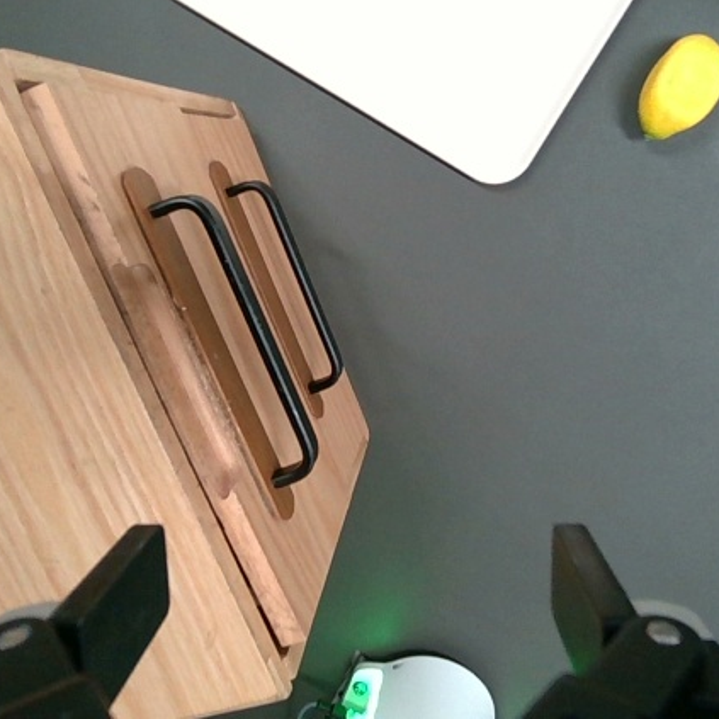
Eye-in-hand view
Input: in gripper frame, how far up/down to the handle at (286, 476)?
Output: The gripper should go 2.6 in down.
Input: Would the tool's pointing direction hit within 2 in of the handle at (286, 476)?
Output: no
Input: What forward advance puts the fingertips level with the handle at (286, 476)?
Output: The handle at (286, 476) is 7.9 in ahead.
